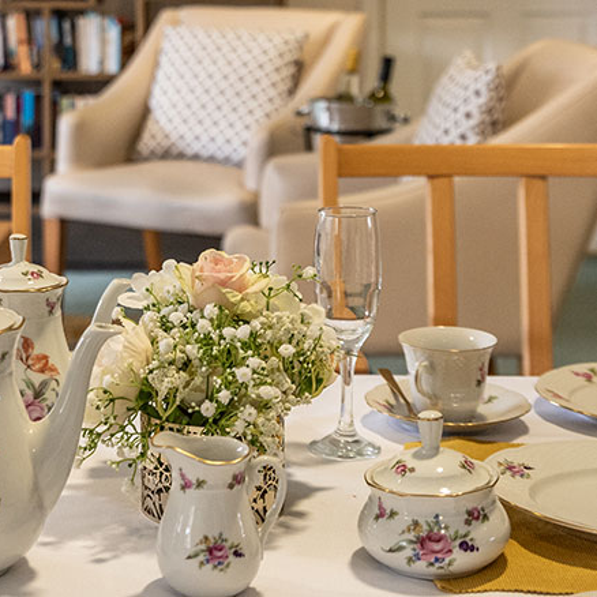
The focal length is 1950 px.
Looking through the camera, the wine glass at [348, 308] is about 168.9 centimeters away.
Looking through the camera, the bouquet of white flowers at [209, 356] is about 152.9 centimeters away.
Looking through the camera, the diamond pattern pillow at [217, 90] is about 461.6 centimeters away.
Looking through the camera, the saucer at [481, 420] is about 177.1 centimeters away.
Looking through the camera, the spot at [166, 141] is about 470.5 centimeters away.
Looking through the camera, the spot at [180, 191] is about 427.4 centimeters away.
